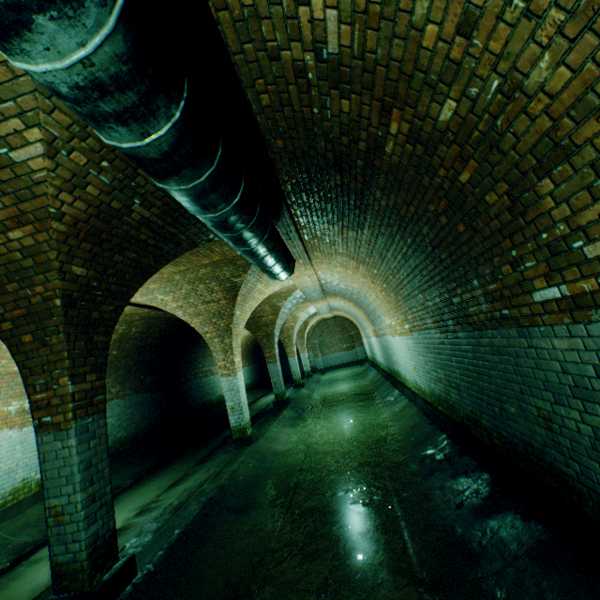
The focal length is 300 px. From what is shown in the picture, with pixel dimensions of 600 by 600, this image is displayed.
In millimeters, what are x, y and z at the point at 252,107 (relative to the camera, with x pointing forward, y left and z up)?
(2844, 449, 1826)

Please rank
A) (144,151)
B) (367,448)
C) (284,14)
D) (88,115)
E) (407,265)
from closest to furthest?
1. (88,115)
2. (144,151)
3. (284,14)
4. (407,265)
5. (367,448)

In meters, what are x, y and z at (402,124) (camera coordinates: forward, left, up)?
(2.51, -0.86, 1.47)

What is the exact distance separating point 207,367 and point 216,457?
936 centimetres

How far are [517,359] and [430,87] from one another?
2443 millimetres

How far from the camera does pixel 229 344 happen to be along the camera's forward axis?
816 cm

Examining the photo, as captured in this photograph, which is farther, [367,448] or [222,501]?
[367,448]

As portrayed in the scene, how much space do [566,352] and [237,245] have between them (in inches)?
125

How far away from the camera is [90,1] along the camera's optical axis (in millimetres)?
1128

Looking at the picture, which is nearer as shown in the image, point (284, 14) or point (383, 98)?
point (284, 14)

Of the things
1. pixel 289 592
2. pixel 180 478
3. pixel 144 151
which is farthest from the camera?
pixel 180 478

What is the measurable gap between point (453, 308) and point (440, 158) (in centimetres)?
213

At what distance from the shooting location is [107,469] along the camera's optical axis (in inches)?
138

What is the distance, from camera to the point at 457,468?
4.37 meters

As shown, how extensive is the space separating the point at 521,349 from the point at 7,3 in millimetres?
3730

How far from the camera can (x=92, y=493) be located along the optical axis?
3.26 metres

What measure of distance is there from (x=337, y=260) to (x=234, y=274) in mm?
2694

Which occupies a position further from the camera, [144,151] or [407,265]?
[407,265]

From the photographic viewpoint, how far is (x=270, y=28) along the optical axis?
211 cm

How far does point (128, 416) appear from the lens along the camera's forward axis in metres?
10.7

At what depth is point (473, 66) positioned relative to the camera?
5.74ft

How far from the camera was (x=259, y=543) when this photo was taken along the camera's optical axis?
13.4 ft

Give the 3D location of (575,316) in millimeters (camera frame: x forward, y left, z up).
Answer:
(1994, -1829, -109)
